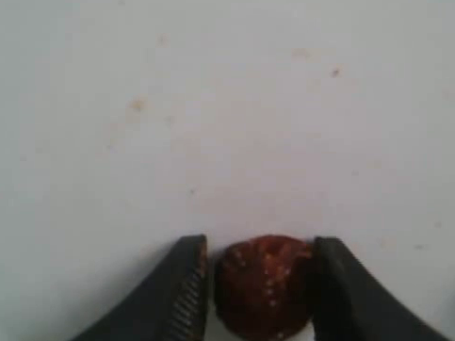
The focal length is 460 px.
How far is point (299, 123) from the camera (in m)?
0.115
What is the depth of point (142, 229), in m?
0.122
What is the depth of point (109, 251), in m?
0.124
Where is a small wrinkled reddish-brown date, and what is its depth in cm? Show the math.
Position in the image: (263, 288)
Opposite edges: (213, 289), (312, 289)
Span in pixels = 312 - 213 = 99 px
Actual span ≈ 2.4 cm
Distance from the camera = focal length · actual span / span in pixels = 460 · 2.4 / 99 = 11.2 cm
